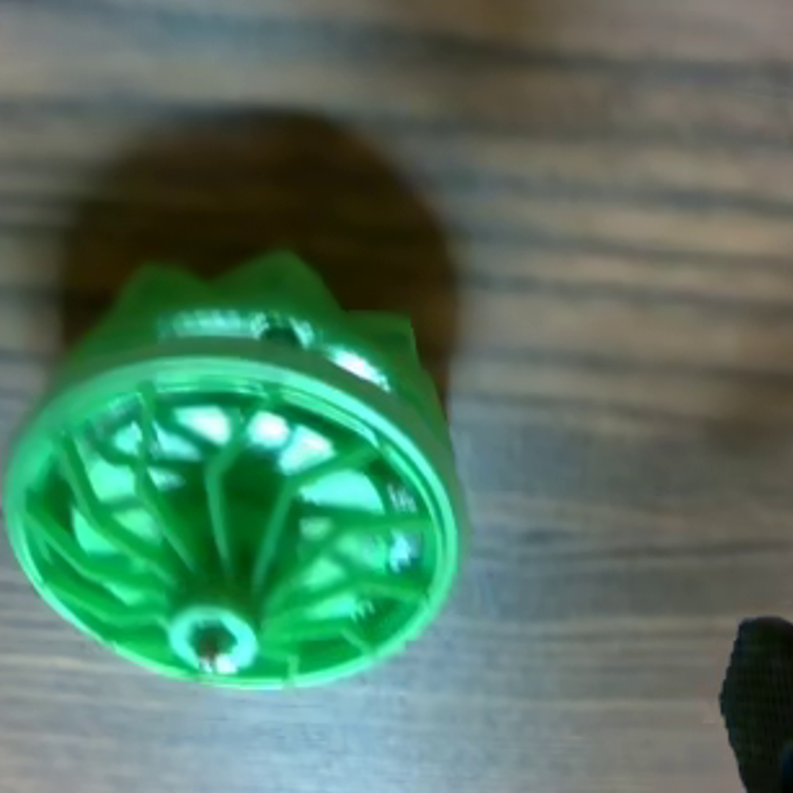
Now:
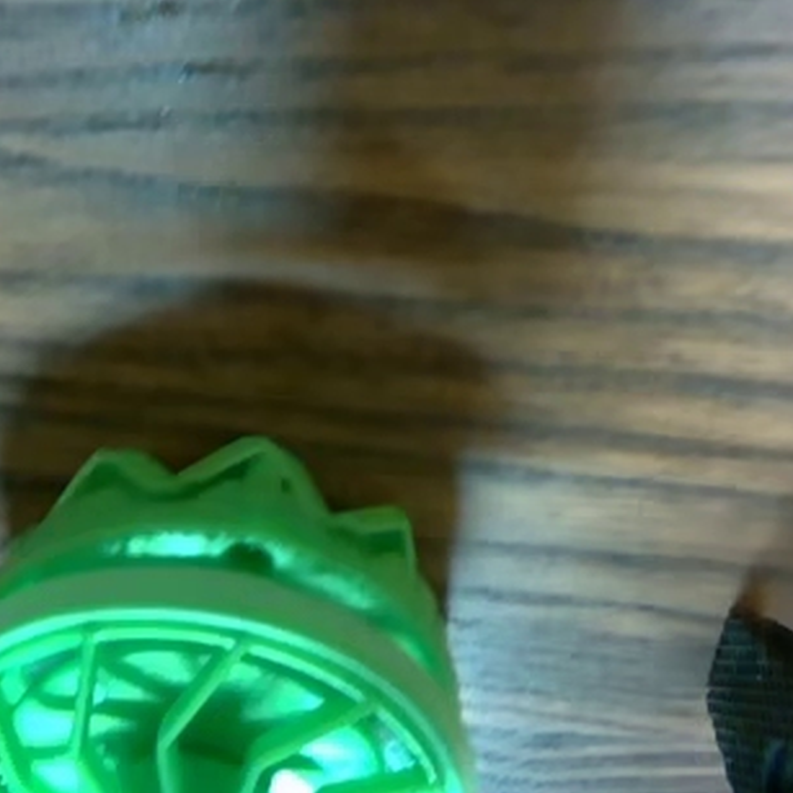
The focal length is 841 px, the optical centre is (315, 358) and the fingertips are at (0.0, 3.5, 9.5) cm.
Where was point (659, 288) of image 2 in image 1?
[629, 108]
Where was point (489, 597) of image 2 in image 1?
[483, 401]
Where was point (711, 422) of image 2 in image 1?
[676, 233]
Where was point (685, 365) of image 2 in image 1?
[653, 180]
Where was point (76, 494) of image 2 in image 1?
[125, 304]
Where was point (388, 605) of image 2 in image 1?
[396, 382]
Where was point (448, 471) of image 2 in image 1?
[448, 284]
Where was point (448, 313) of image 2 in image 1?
[444, 135]
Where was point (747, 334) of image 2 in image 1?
[706, 150]
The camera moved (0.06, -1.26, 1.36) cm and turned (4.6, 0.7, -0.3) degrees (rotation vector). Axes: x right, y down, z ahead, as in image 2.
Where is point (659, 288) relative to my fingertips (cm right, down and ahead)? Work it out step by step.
Same point in image 1: (629, 108)
Lens distortion: small
Without the rotation = (629, 108) rotated by (-4.6, -0.7, 0.3) degrees = (612, 182)
Shift in y = 182 - 288 = -106 px
Pixels from centre = 182 - 358 = -176 px
Depth = (focal length × move down - pixels from centre × move ahead) / shift = (841 × (-1.26) - (-176) × 1.36) / (-106) = (-1059.66 - (-239.36)) / (-106) = -820.3 / (-106) = 7.7 cm
Right of the camera = (x - centre x) × depth / focal length = (659 - 315) × 7.7 / 841 = 3.1 cm
Down from the camera = (y - centre y) × depth / focal length = (288 - 358) × 7.7 / 841 = -0.6 cm
From the fingertips = (right, down, depth) - fingertips = (3.1, -0.6, 7.7) - (0.0, 3.5, 9.5) = (3.1, -4.1, -1.8) cm
Between the fingers? no
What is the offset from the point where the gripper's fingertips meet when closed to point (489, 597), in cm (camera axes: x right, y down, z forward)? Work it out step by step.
Same point in image 1: (483, 401)
Lens distortion: small
Without the rotation = (483, 401) rotated by (-4.6, -0.7, 0.3) degrees = (473, 470)
Shift in y = 470 - 597 = -127 px
Pixels from centre = 470 - 358 = 112 px
Depth = (focal length × move down - pixels from centre × move ahead) / shift = (841 × (-1.26) - 112 × 1.36) / (-127) = (-1059.66 - 152.32) / (-127) = -1211.98 / (-127) = 9.5 cm
Right of the camera = (x - centre x) × depth / focal length = (489 - 315) × 9.5 / 841 = 2.0 cm
Down from the camera = (y - centre y) × depth / focal length = (597 - 358) × 9.5 / 841 = 2.7 cm
From the fingertips = (right, down, depth) - fingertips = (2.0, 2.7, 9.5) - (0.0, 3.5, 9.5) = (2.0, -0.8, 0.0) cm
Between the fingers? yes
